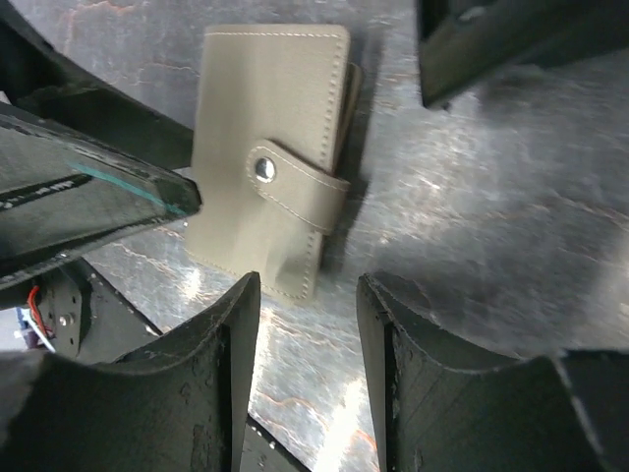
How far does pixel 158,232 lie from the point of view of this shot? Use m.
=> That's 0.234 m.
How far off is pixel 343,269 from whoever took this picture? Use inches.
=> Roughly 6.3 in from the viewpoint.
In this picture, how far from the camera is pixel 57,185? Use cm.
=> Depth: 12.3 cm.
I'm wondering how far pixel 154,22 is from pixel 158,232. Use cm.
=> Straight line: 11.8 cm.
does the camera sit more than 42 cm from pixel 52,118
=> No.
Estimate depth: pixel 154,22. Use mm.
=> I'd estimate 209 mm.
